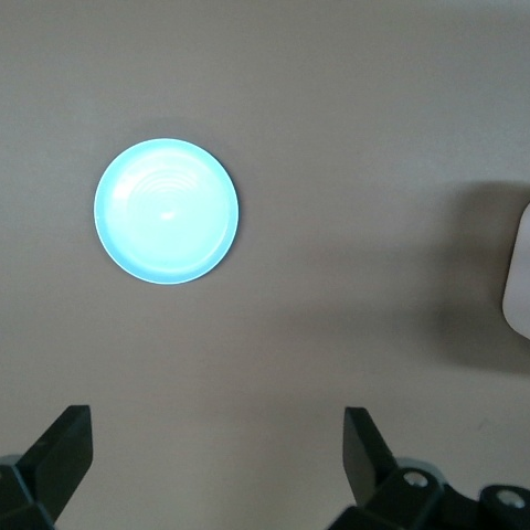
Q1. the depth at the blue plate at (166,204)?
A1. 55.8 centimeters

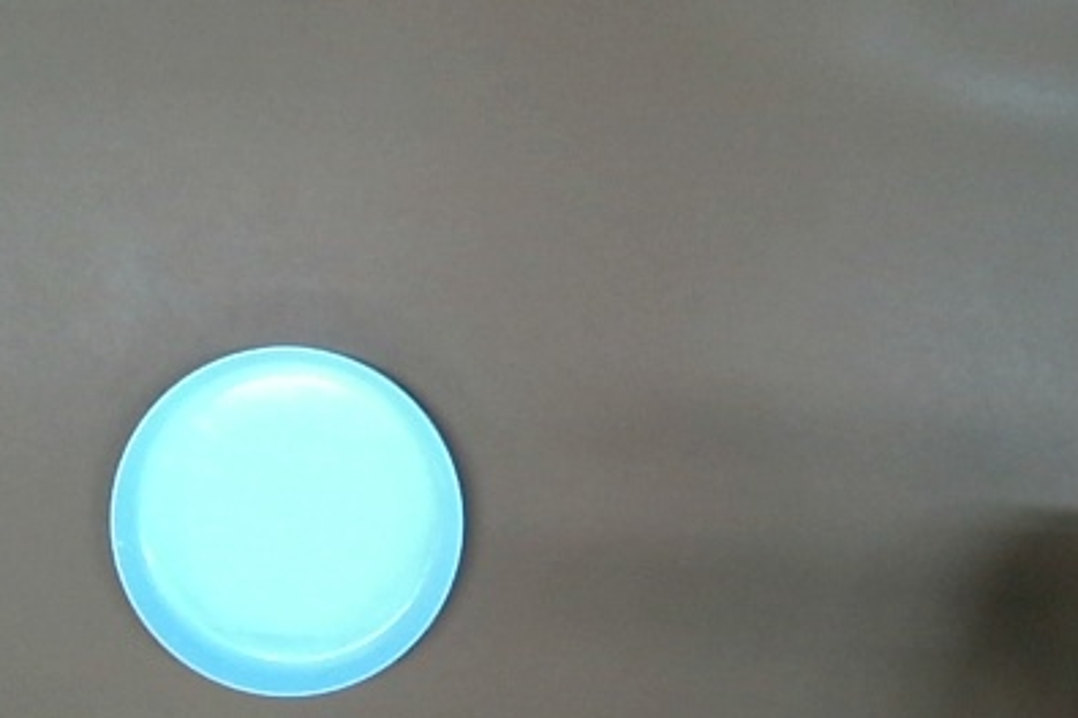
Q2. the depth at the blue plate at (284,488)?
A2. 56.6 centimeters

